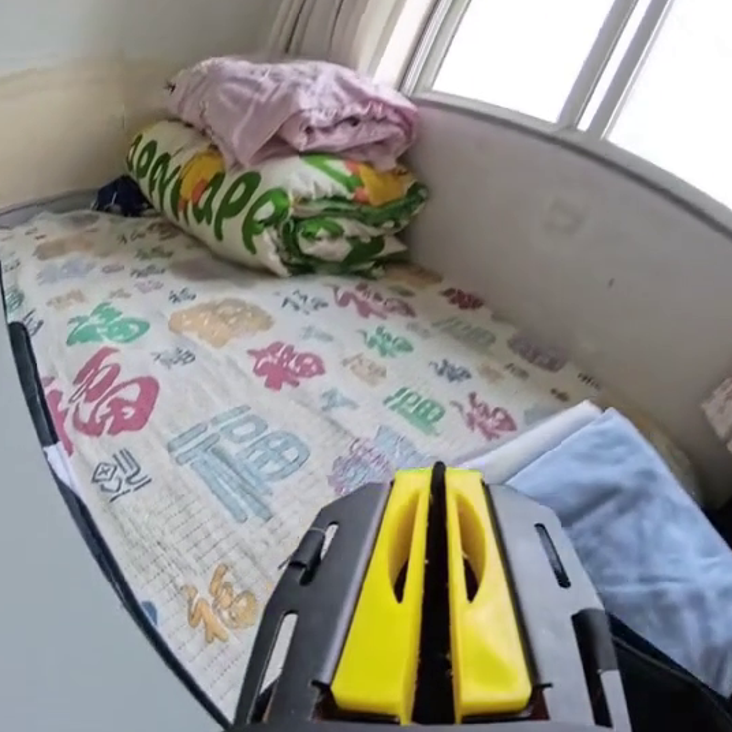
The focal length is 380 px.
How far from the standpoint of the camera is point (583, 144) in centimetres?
115.5

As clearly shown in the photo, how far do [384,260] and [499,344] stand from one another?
625 mm

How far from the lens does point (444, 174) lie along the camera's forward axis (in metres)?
1.525

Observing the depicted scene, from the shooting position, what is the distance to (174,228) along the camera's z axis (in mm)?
1574

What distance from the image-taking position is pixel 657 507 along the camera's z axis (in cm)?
42.6

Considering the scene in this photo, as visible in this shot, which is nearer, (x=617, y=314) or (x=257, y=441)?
(x=257, y=441)

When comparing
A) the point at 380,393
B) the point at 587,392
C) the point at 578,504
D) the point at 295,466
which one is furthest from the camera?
the point at 587,392

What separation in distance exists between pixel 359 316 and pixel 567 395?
709 mm

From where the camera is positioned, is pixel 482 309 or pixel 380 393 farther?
pixel 482 309

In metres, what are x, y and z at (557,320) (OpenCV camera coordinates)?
(0.727, -0.205, 1.378)

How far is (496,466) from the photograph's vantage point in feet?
1.623

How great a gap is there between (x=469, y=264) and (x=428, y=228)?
24.9cm

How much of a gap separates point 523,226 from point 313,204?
0.775 meters

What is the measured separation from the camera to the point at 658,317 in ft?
3.646

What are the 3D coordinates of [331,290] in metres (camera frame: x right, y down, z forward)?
(-0.121, -0.260, 1.331)

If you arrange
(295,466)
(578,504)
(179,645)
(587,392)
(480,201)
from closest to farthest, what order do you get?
1. (179,645)
2. (578,504)
3. (295,466)
4. (587,392)
5. (480,201)

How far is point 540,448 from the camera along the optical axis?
51.7cm

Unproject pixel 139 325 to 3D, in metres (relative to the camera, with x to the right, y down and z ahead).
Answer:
(-0.565, -0.125, 0.901)

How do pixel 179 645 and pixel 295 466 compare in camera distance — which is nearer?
pixel 179 645

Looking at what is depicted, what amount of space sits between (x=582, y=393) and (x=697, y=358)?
18.14 inches

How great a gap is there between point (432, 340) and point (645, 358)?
796 mm

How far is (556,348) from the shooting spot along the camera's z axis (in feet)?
4.605

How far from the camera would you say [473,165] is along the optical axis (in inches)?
56.79
